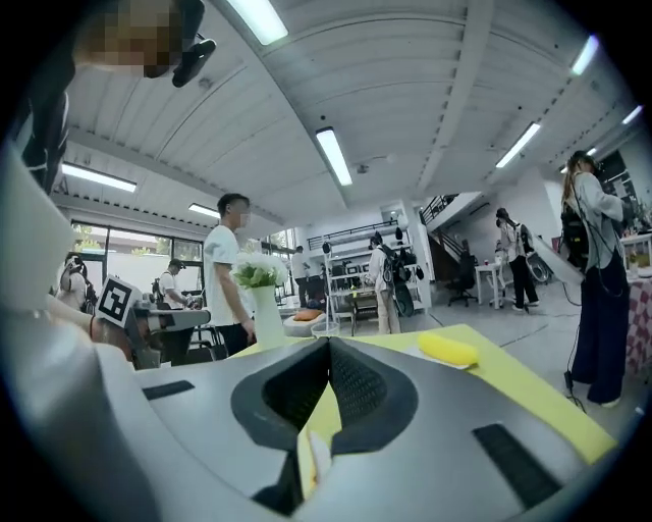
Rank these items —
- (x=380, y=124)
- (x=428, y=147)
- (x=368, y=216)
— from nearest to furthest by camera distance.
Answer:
(x=380, y=124), (x=428, y=147), (x=368, y=216)

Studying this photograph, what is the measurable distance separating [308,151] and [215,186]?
69.50 inches

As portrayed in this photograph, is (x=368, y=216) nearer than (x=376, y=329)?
No

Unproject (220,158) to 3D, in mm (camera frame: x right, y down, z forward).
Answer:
(-1553, -1481, 1695)

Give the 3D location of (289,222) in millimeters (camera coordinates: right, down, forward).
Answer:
(-1112, -1111, 4246)

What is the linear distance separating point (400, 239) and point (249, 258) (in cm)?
304.8

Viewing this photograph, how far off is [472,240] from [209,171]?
6585mm

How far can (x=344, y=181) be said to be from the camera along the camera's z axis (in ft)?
7.62

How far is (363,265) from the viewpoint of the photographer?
3.27 m

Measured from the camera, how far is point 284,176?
2.46m

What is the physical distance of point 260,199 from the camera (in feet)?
9.80

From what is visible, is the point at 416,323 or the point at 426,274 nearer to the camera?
the point at 416,323

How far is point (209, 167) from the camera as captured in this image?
178.0 centimetres

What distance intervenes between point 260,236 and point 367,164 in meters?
3.60

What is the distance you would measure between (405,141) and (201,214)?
436.4 centimetres

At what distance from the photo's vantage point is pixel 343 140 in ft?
6.10

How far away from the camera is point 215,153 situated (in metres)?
1.58

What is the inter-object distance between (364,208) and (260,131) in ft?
9.10

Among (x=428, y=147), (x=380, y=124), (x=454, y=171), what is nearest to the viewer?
(x=380, y=124)

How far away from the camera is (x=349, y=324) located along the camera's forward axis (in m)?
2.90

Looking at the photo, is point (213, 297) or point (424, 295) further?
point (424, 295)

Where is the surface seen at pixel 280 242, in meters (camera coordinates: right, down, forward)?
(-1.665, -0.676, 5.162)

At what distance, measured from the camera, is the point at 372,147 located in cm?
202.5
